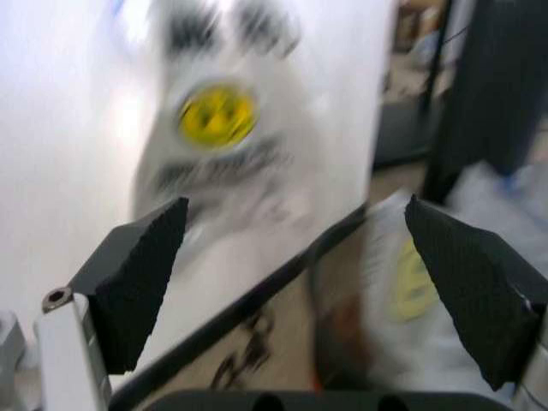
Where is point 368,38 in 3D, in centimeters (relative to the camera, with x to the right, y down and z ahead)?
(21.2, -28.2, 61.8)

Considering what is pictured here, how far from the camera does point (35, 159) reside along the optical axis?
285 millimetres

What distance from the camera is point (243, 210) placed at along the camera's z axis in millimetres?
455

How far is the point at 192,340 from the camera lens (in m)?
0.528

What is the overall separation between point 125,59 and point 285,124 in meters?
0.238

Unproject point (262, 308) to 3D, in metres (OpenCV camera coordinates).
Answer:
(-0.024, 0.173, 0.639)

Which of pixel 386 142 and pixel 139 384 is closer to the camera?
pixel 139 384

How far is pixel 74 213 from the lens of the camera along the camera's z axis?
32.1 cm

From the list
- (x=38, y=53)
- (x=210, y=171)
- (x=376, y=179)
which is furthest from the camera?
(x=376, y=179)

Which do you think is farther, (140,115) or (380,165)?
(380,165)

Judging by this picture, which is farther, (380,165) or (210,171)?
(380,165)

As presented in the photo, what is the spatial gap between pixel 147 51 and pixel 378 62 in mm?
542

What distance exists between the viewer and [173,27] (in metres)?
0.334

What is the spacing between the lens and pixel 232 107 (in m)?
0.391

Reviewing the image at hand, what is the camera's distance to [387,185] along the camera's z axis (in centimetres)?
97.5

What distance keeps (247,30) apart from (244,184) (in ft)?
0.538

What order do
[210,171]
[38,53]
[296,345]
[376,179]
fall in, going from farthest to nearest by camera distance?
[376,179] → [296,345] → [210,171] → [38,53]

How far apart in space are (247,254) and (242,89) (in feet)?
0.809

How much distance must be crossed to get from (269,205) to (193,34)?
0.802 feet

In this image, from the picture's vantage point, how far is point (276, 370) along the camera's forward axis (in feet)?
1.794

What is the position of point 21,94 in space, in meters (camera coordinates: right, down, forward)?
(-0.241, -0.082, 0.265)

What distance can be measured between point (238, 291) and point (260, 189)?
0.183 m

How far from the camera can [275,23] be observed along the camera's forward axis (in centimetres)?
39.0
